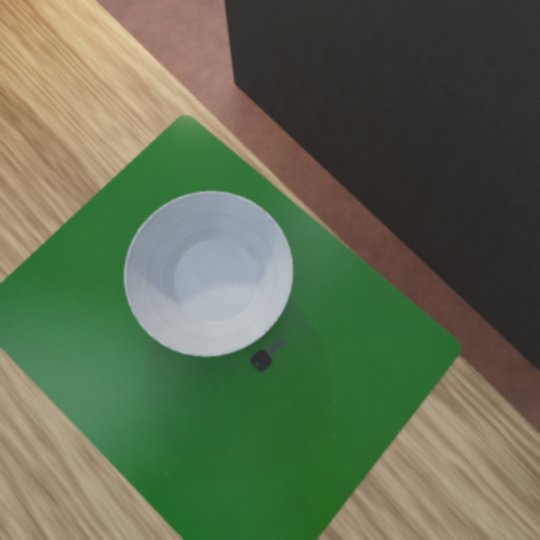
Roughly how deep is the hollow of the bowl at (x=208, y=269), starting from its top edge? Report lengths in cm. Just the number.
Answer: 6
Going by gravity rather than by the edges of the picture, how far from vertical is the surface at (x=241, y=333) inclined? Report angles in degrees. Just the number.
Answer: 34
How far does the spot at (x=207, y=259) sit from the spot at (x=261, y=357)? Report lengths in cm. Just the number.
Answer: 14
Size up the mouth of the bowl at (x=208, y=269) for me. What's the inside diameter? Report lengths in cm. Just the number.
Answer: 19
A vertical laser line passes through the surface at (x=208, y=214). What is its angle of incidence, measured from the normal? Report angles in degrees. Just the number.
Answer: 55
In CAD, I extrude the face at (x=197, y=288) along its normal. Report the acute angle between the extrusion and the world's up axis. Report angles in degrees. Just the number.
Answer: 0
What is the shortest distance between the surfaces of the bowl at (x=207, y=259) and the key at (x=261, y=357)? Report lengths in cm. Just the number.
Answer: 4
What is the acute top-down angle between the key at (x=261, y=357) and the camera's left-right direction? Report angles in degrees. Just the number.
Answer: 41
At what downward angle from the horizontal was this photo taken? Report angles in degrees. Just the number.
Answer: 78
